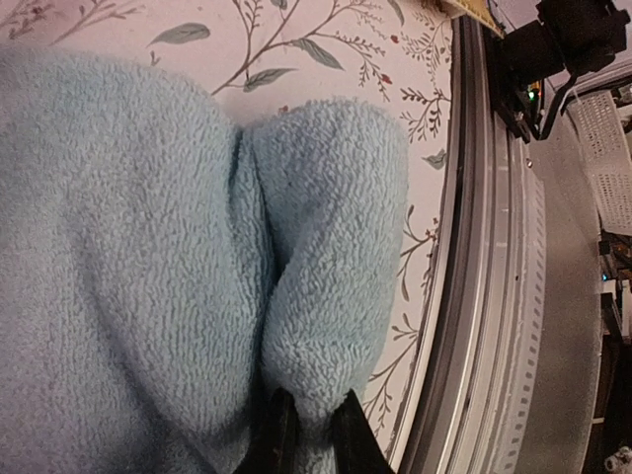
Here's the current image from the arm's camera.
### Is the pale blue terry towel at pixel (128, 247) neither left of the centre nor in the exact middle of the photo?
no

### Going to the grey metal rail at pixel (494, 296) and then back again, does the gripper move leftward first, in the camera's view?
no

